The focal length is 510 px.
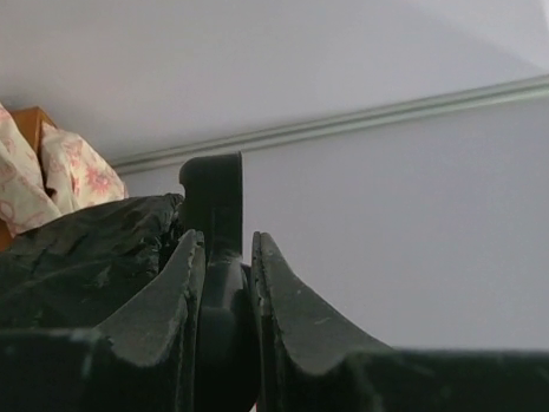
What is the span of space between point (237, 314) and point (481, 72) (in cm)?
94.5

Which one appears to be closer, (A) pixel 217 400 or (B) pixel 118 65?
(A) pixel 217 400

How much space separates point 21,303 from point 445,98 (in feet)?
2.984

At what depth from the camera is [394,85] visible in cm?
91.6

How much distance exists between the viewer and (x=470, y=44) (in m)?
0.801

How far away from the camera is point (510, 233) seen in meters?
0.994

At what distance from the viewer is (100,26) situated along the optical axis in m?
0.561

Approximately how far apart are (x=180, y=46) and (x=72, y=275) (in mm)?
420

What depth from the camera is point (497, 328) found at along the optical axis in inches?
38.14

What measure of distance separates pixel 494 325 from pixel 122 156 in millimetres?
776

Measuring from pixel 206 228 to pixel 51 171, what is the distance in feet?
1.705

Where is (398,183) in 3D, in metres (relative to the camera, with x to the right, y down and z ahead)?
(0.238, -0.045, 1.017)

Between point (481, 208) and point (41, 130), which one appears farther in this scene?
point (481, 208)

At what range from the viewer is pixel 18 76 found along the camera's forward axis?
0.628 metres

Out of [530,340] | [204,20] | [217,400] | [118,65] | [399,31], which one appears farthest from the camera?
[530,340]

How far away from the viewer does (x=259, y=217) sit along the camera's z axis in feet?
3.336

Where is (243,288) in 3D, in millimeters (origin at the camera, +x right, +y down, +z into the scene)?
(-8, 19, 122)

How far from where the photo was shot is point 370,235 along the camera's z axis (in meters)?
1.005

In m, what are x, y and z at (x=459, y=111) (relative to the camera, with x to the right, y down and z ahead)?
(0.363, -0.188, 1.029)

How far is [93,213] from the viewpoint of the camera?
15.64 inches

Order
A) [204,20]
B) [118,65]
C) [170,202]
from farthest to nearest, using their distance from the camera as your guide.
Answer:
1. [118,65]
2. [204,20]
3. [170,202]

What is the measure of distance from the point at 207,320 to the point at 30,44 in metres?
0.574

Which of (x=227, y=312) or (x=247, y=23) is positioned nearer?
(x=227, y=312)
